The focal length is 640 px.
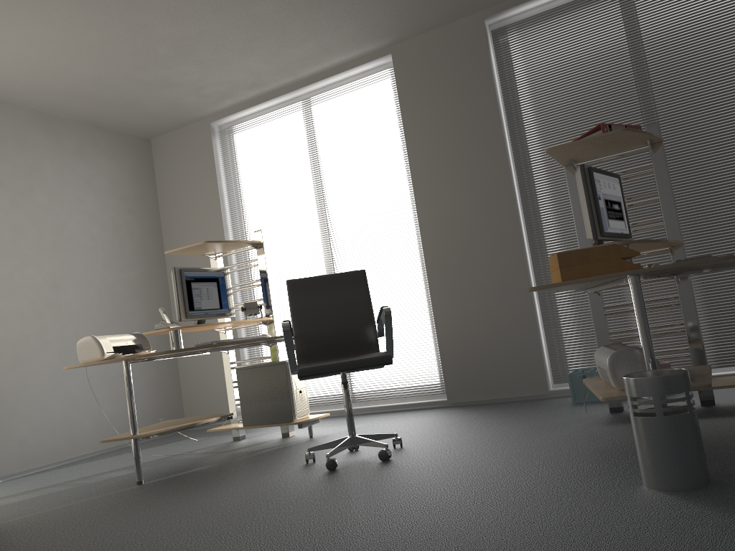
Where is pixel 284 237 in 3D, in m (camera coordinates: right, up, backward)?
(-0.77, 0.36, -5.89)

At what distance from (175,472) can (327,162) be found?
2962 mm

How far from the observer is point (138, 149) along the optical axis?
6413 mm

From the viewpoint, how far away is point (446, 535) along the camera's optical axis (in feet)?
6.39

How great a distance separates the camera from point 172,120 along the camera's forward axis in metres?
6.17

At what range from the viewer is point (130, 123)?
239 inches

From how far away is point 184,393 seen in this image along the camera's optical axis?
6.32 meters

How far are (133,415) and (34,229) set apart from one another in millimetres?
2419

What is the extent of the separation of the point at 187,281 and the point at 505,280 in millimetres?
2325

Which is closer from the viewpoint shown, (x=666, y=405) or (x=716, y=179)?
(x=666, y=405)

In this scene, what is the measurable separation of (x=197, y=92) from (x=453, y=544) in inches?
189

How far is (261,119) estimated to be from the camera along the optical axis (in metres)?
6.12

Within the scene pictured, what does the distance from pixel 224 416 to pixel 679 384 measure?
285 cm

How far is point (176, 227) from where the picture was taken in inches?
252

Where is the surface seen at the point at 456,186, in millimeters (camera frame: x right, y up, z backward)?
(697, 697, -5006)

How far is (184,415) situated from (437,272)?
3032 millimetres

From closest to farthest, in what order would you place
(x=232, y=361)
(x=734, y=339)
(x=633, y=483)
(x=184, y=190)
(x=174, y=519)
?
(x=633, y=483)
(x=174, y=519)
(x=734, y=339)
(x=232, y=361)
(x=184, y=190)

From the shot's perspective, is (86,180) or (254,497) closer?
(254,497)

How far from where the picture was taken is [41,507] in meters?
3.40

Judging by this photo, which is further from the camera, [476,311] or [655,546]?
[476,311]

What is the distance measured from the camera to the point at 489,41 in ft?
16.4

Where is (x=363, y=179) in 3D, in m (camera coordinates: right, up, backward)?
(-0.03, 0.83, -5.50)

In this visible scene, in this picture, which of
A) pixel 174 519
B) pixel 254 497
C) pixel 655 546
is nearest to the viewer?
pixel 655 546
